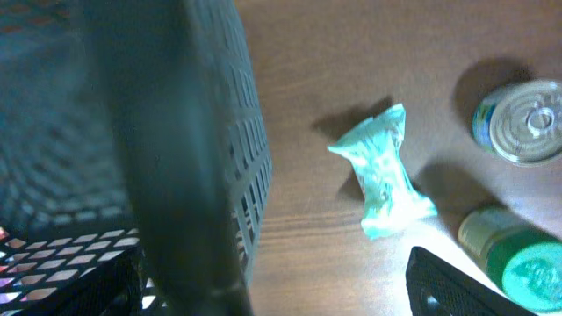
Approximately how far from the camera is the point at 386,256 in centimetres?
33.6

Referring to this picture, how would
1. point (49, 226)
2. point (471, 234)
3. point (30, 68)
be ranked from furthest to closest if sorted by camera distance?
point (49, 226) → point (30, 68) → point (471, 234)

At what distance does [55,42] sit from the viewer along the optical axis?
12.18 inches

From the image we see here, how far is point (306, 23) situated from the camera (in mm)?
298

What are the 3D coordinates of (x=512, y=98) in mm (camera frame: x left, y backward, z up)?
(-212, -255, 53)

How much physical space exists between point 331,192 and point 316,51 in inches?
6.20

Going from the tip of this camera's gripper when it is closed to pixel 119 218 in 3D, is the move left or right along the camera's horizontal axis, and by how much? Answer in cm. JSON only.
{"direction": "left", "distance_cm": 19.5}

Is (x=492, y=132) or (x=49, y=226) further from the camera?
(x=49, y=226)

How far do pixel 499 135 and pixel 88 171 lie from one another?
0.445 m

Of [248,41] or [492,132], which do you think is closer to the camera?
[492,132]

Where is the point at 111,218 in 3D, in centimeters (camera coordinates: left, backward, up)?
(20.5, -34.8, -7.5)

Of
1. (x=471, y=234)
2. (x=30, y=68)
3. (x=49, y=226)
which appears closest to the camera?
(x=471, y=234)

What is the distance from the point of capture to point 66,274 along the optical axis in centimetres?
26.4

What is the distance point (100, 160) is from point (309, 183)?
0.820ft

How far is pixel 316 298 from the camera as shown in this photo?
36.0cm

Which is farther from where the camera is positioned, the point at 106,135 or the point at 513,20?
the point at 106,135

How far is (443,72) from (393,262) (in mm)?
220

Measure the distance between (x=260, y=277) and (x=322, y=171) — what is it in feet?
0.531

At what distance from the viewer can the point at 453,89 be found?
0.951 feet

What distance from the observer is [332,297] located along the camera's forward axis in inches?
14.02

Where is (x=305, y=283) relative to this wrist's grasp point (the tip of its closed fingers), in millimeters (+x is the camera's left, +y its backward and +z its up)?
(-34, -263, -125)

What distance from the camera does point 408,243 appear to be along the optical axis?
0.329 m

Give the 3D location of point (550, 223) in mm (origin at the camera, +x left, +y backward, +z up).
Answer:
(-290, -302, -71)

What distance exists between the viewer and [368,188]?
0.305 meters

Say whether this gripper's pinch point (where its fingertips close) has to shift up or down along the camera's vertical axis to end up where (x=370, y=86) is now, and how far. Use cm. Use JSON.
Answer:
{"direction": "up", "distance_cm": 11.0}

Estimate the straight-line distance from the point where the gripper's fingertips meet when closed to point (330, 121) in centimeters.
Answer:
23.9

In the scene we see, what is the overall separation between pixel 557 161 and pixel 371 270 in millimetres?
224
